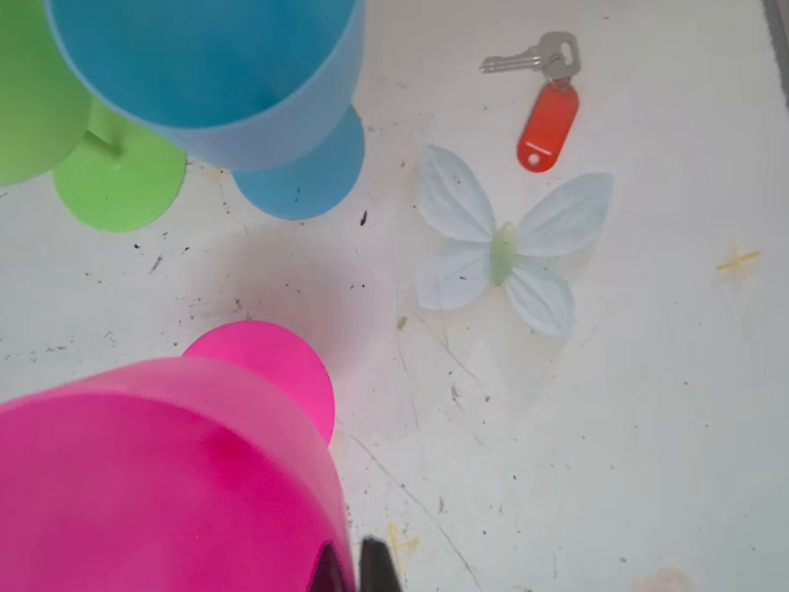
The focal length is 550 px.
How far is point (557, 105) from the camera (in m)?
0.298
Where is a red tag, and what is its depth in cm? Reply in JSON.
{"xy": [558, 101], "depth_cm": 29.9}
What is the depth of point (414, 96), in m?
0.303
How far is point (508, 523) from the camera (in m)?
0.286
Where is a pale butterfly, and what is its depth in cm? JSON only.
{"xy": [492, 255], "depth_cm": 29.5}
